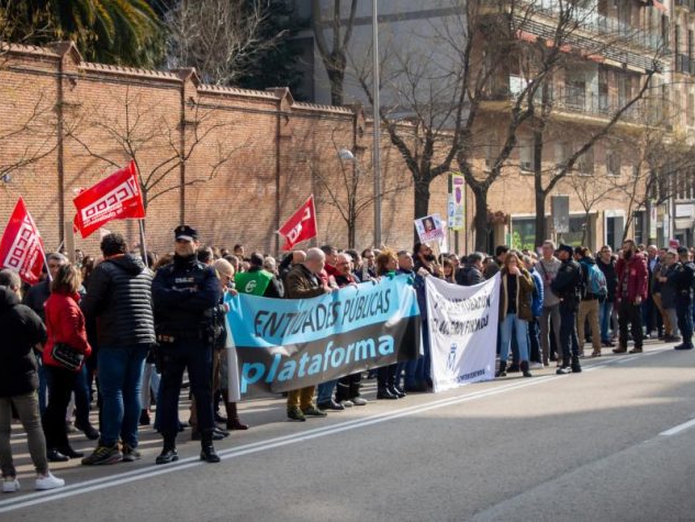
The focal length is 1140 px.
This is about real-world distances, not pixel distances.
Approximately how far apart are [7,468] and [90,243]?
18.4m

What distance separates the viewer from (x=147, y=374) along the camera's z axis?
42.5 ft

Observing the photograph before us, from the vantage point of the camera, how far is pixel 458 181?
96.2 ft

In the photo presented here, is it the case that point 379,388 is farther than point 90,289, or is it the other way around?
point 379,388

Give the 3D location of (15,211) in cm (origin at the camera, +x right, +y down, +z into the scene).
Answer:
(-396, -59, 1348)

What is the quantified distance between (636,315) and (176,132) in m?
14.1

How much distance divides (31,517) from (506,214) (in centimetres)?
3739

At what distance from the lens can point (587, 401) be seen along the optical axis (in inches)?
543

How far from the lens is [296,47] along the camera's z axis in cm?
4809

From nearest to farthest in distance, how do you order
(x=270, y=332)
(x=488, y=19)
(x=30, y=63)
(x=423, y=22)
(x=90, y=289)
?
(x=90, y=289)
(x=270, y=332)
(x=30, y=63)
(x=488, y=19)
(x=423, y=22)

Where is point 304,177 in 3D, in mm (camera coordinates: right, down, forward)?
(-1317, -2566, 34917)

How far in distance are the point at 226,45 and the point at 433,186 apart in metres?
9.00

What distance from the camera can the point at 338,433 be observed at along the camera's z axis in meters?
11.6

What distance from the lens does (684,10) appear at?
63.7 meters

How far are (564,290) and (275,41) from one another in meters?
30.2

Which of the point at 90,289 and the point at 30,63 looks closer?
the point at 90,289

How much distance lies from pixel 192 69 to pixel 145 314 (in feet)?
68.2

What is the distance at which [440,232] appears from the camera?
22.8 m

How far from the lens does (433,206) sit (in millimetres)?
40357

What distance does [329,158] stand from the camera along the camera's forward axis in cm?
3609

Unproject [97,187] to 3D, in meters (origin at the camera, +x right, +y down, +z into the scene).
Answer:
(-3.34, -0.98, 15.09)

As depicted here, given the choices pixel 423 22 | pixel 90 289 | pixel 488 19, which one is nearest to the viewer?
pixel 90 289

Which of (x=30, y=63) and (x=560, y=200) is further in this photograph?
(x=560, y=200)
